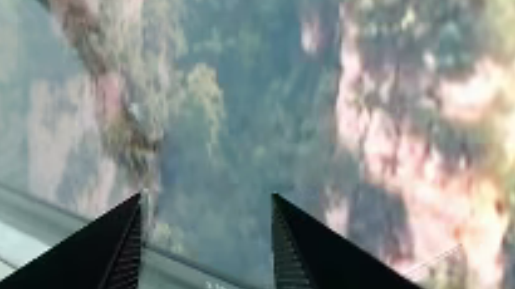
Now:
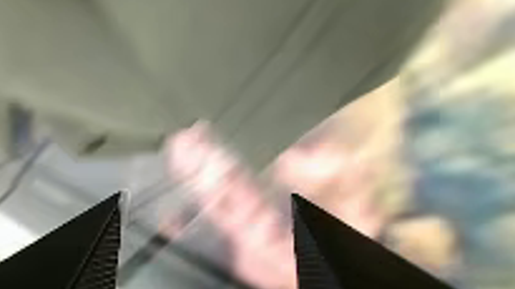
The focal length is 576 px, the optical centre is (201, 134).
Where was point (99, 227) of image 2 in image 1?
on the gripper
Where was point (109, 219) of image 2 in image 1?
on the gripper
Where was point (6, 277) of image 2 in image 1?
on the gripper
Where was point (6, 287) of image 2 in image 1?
on the gripper
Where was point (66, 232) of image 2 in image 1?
on the gripper
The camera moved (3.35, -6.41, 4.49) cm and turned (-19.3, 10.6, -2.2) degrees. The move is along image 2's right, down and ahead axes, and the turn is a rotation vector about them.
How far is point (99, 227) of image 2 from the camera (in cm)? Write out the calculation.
Same point in image 1: it moves with the camera, so can't triangulate
Depth by eye ≈ 16.9 cm
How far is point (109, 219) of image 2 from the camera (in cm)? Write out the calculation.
Same point in image 1: it moves with the camera, so can't triangulate
Depth by eye ≈ 17.6 cm
